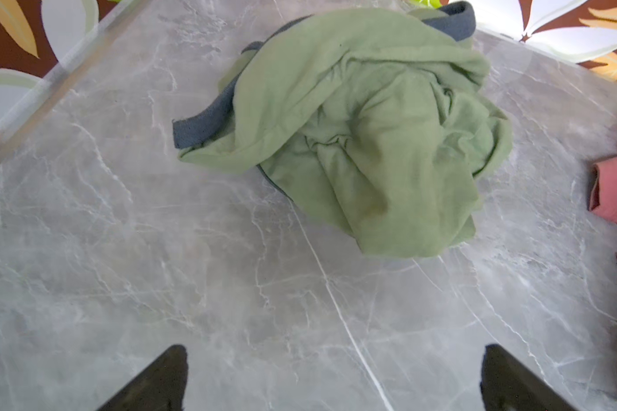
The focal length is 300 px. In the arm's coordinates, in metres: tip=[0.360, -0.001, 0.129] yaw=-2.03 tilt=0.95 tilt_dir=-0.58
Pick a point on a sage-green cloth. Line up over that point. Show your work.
Sage-green cloth: pixel (366, 123)
Where the gripper would land: (300, 363)
Gap right in the image: about 0.031 m
Gap up in the image: about 0.131 m
Image right, in the arm's axes = (cos(yaw), sin(yaw)) = (cos(-2.03), sin(-2.03)) = (-0.443, -0.896)
Image up, in the arm's axes = (-sin(yaw), cos(yaw)) = (0.896, -0.443)
Move = gap right * image right + gap up * image up = 0.031 * (-0.443, -0.896) + 0.131 * (0.896, -0.443) = (0.104, -0.086) m
Target = tip + move = (0.360, -0.001) + (0.104, -0.086) = (0.464, -0.087) m
Distance to move = sqrt(0.104^2 + (-0.086)^2) = 0.135 m
Lined up before moving (within 0.02 m)? 0.135 >= 0.02, so no
